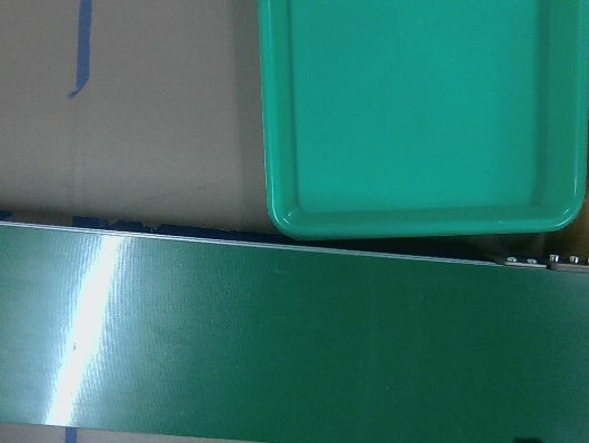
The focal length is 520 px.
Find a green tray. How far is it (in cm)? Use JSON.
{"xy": [423, 117], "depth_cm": 42.1}
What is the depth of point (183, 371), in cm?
38.7
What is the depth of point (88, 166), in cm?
43.3
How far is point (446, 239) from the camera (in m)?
0.436
